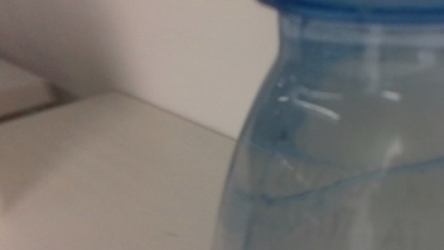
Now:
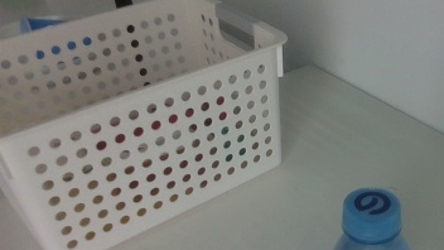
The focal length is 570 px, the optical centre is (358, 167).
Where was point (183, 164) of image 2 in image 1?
out of view
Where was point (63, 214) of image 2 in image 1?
out of view
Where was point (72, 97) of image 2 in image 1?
out of view
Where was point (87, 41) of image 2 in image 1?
out of view
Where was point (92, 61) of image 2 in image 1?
out of view
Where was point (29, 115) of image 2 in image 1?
out of view
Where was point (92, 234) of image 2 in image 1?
out of view
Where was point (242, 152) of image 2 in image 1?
out of view
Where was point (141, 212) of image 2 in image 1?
out of view
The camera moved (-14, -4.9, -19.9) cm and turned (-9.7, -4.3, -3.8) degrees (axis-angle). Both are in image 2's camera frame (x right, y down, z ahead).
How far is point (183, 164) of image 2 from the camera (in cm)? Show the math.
Match in image 1: out of view, so can't triangulate
Depth ≈ 51.3 cm
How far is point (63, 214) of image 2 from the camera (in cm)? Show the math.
Match in image 1: out of view, so can't triangulate
Depth ≈ 45.6 cm
